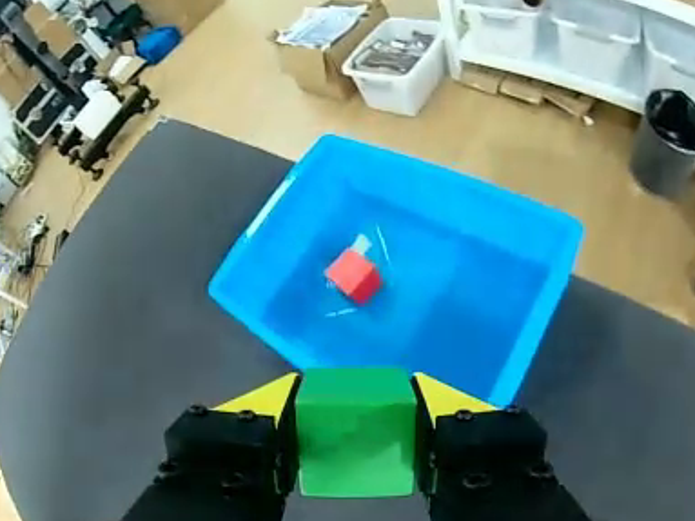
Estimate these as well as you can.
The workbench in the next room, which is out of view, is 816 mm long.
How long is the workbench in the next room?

The workbench in the next room is 816 mm long.

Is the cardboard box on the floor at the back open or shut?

Open at the top

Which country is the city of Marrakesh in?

Morocco

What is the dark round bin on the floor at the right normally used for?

It is normally used for collecting rubbish.

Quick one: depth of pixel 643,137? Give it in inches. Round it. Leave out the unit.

33

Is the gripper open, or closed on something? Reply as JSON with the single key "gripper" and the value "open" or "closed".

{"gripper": "closed"}

